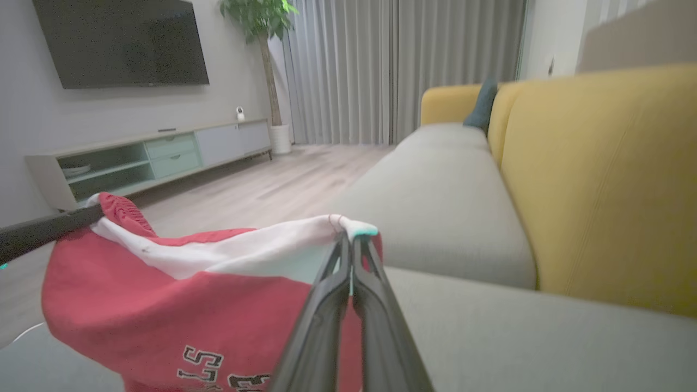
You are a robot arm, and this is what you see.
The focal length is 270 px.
Query: Which sits closer to the camera, the garment located at (179, 304) or the TV cabinet located at (147, 158), in this frame?
Result: the garment
Query: So which is further, the point at (114, 93) or the point at (386, 59)?
Result: the point at (386, 59)
Query: Which object has the greater depth, the point at (507, 216) or the point at (579, 24)?
Result: the point at (579, 24)
Query: depth check: the point at (528, 41) beyond the point at (64, 259)? (Y/N)
Result: Y
